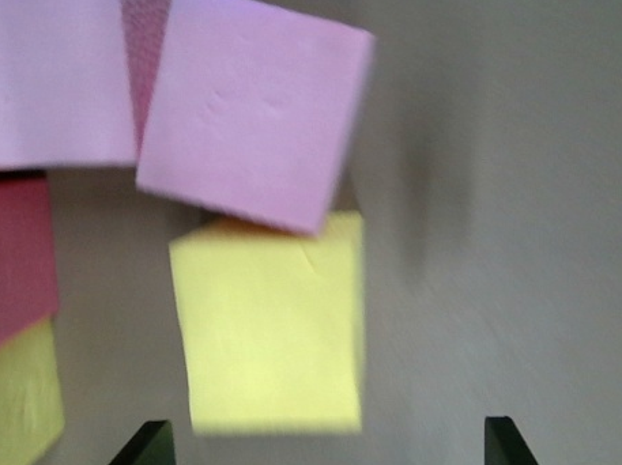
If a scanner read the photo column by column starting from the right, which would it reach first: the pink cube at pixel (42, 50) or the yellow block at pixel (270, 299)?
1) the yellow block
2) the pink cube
1) the yellow block
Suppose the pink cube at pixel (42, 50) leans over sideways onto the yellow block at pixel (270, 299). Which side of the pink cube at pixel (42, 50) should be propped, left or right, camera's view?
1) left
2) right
2) right
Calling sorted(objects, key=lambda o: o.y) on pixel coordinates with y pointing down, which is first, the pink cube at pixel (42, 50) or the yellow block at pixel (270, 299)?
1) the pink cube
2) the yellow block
1) the pink cube
